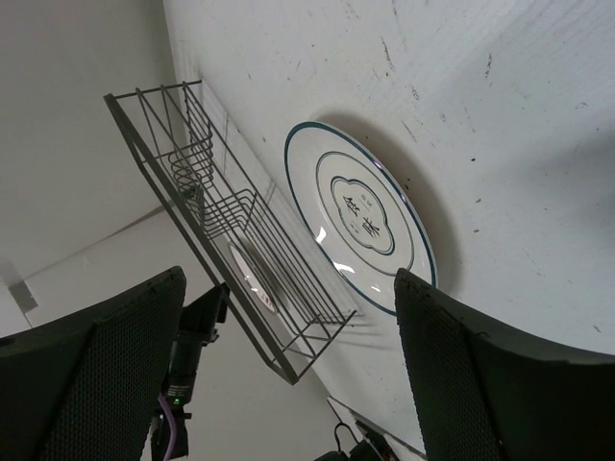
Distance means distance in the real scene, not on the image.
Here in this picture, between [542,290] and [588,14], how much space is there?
0.432 ft

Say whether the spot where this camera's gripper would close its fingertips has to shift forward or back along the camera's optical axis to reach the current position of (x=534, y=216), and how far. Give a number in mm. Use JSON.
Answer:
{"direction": "forward", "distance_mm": 28}

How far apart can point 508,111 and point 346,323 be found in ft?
1.259

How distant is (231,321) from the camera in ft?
3.660

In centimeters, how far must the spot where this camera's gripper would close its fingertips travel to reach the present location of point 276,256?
52.5

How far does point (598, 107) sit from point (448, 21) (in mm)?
69

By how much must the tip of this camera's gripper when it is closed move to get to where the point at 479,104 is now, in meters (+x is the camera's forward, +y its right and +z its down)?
(0.020, 0.085, -0.077)

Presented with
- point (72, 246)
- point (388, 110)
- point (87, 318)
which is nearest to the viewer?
point (87, 318)

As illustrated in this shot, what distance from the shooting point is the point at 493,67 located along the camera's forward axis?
0.509 feet

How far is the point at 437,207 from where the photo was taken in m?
0.233

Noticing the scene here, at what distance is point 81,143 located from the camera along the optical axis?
638 millimetres

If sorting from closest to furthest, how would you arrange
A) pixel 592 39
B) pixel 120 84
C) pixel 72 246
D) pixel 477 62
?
pixel 592 39 → pixel 477 62 → pixel 120 84 → pixel 72 246

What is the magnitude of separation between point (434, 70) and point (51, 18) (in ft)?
1.492

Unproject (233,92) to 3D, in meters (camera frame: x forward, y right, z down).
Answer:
(0.412, -0.081, -0.158)

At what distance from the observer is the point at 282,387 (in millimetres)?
1111

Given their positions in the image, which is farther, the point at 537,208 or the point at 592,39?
the point at 537,208

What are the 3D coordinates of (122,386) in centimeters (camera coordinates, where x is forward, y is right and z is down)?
(9.7, -4.8, 3.9)

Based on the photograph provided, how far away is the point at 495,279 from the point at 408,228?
6.4 cm

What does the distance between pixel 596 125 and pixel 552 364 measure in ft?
0.385

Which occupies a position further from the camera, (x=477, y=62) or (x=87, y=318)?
(x=477, y=62)

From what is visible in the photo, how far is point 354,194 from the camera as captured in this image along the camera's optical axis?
30.1 cm

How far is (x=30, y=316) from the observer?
987mm

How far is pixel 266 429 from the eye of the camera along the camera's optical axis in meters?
1.075

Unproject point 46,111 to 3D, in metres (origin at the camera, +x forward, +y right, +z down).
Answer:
(0.532, -0.373, -0.178)

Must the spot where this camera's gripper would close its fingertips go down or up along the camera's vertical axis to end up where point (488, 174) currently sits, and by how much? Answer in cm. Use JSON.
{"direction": "up", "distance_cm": 4.7}

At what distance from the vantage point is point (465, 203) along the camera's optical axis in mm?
211

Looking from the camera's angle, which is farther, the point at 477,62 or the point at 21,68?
the point at 21,68
